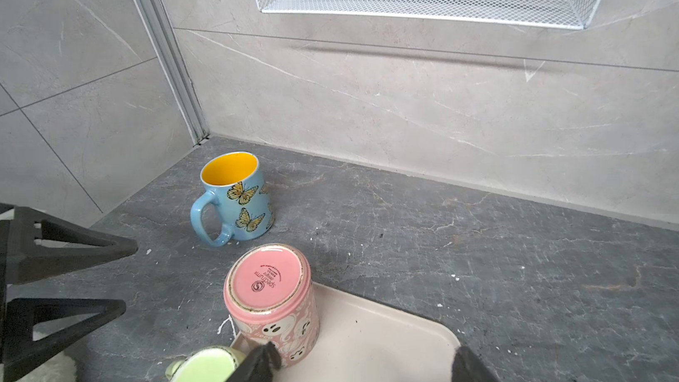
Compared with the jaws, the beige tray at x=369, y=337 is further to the right in the image.
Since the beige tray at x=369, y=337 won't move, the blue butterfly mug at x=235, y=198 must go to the right in the image to meet it.
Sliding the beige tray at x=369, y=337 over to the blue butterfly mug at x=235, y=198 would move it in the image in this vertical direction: up.
